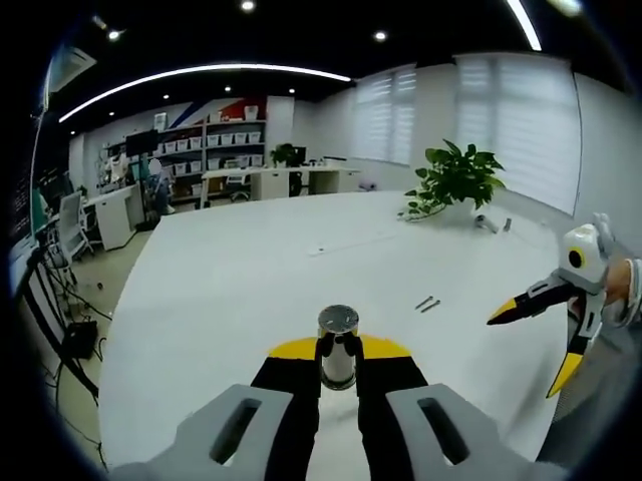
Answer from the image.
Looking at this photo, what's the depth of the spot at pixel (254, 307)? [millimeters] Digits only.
311
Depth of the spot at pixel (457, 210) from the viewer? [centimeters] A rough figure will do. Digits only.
79
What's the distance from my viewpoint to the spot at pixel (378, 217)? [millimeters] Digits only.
806
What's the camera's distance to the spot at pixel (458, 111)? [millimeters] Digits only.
2020
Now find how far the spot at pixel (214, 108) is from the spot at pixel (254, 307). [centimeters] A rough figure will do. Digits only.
565
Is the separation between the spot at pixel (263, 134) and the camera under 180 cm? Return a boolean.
false
